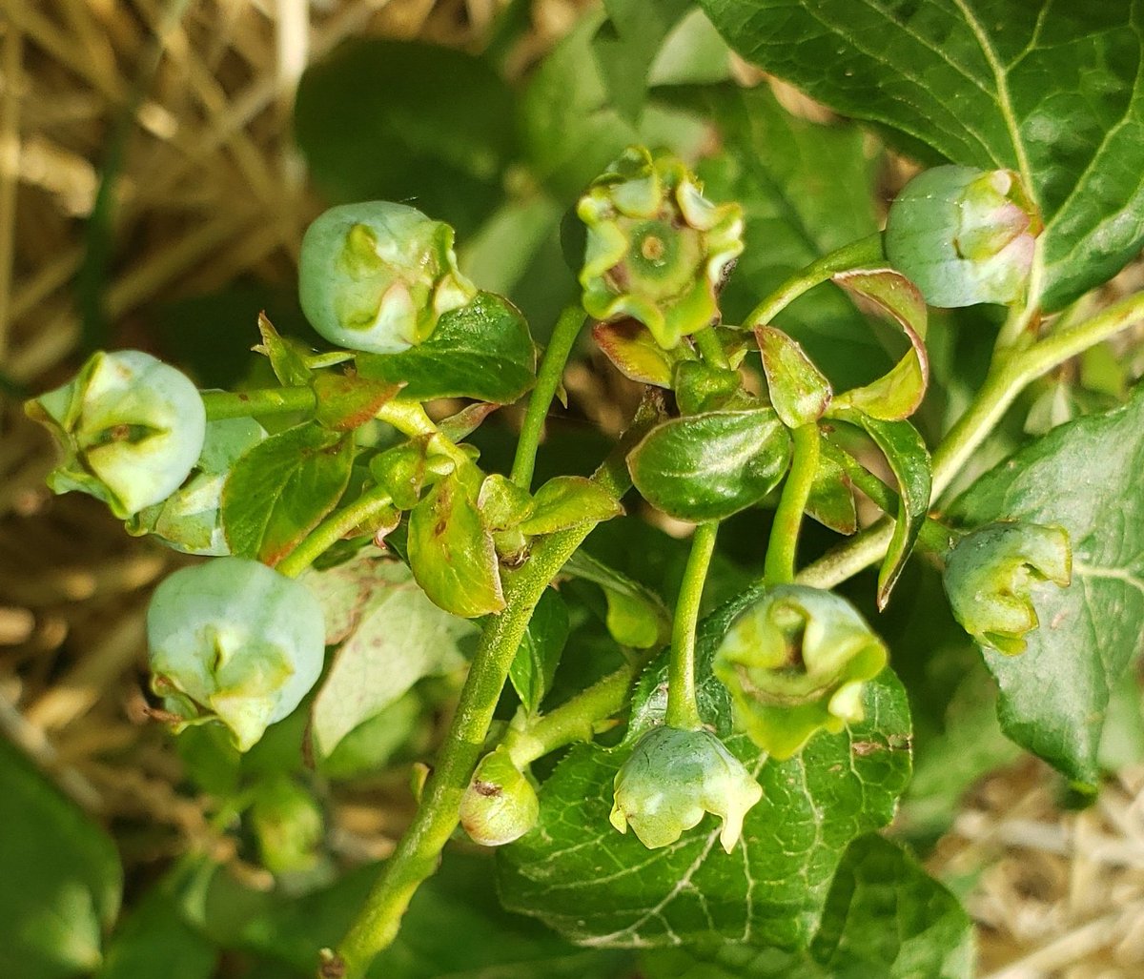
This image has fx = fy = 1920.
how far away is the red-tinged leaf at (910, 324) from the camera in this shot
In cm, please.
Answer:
That's 9.4 cm.
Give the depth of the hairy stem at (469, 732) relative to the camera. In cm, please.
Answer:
Somewhere near 9.5 cm.
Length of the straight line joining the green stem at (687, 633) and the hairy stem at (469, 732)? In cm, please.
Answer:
About 1.2 cm.
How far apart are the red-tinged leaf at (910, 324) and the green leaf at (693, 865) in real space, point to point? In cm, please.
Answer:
approx 3.2 cm
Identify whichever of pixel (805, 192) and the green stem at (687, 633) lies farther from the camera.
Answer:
Pixel (805, 192) is the more distant one.
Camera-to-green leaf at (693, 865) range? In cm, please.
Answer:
Roughly 10.5 cm.
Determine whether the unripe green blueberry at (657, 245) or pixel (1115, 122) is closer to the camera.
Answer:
Pretty sure it's the unripe green blueberry at (657, 245).
